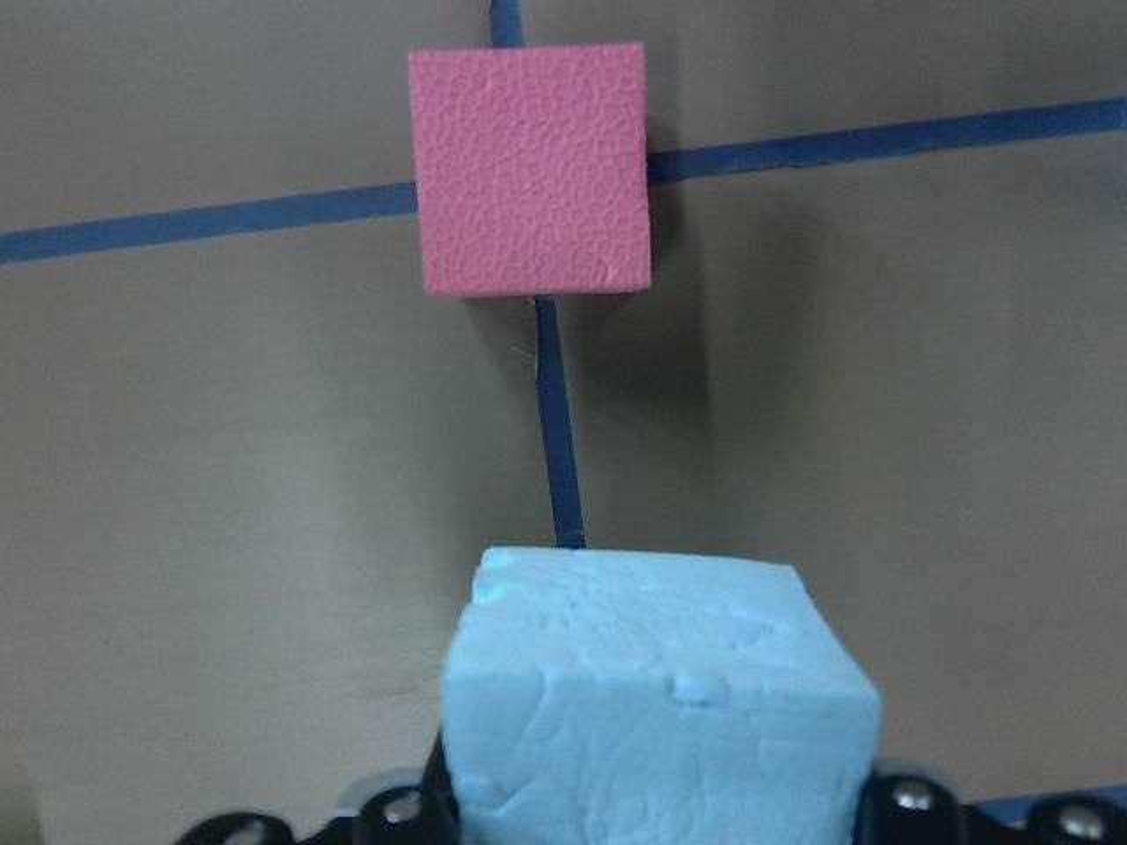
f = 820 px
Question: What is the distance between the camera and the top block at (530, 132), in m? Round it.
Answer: 0.21m.

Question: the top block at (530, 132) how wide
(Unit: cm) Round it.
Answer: 6cm.

